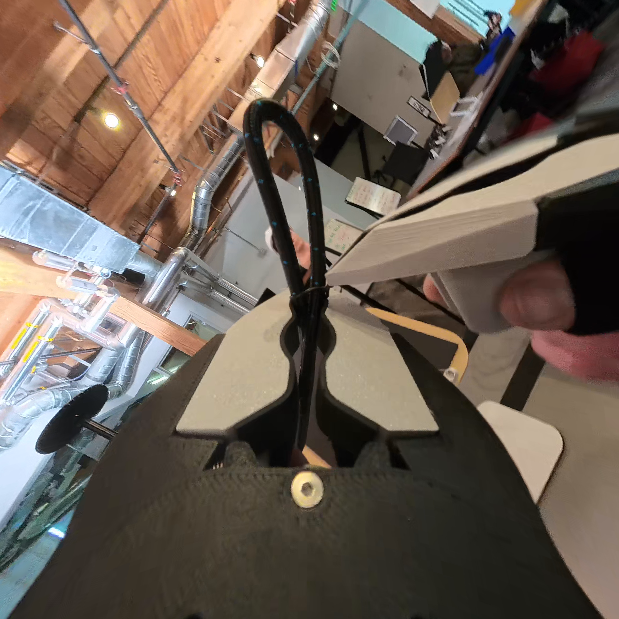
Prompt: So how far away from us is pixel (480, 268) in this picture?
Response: I'd say 8.9 centimeters.

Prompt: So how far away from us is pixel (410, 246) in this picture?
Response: I'd say 8.5 centimeters.

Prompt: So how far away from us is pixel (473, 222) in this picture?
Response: I'd say 7.5 centimeters.

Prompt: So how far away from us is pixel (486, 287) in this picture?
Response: I'd say 9.2 centimeters.

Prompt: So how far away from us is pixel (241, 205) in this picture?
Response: I'd say 471.3 centimeters.

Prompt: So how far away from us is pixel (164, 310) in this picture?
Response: I'd say 380.6 centimeters.

